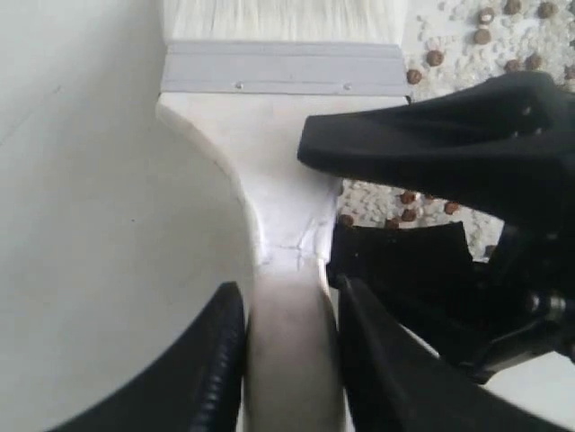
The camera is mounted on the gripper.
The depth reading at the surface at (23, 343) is twenty-two centimetres.
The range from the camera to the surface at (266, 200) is twelve centimetres.
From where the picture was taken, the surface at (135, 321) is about twenty-three centimetres away.
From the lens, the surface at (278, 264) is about eleven centimetres away.
